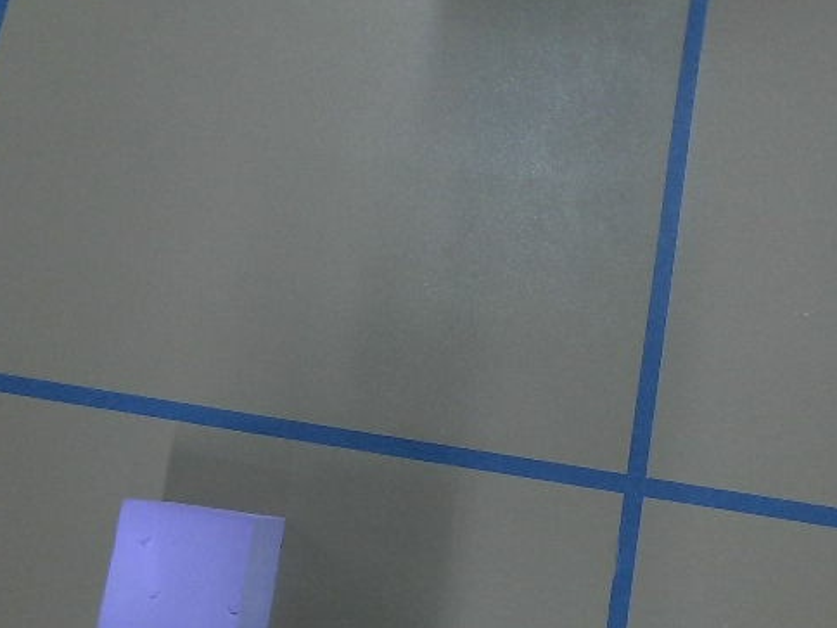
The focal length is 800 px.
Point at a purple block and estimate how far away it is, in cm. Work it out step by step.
Location: (192, 568)
Edge pixels: (111, 564), (273, 589)
Apparent size = sqrt((273 - 111)^2 + (589 - 564)^2) = 164 px
Real size ≈ 7.7 cm
Distance = focal length * real size / apparent size = 800 * 7.7 / 164 = 37.6 cm
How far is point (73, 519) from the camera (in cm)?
41.7
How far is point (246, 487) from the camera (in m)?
0.418
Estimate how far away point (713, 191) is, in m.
0.437
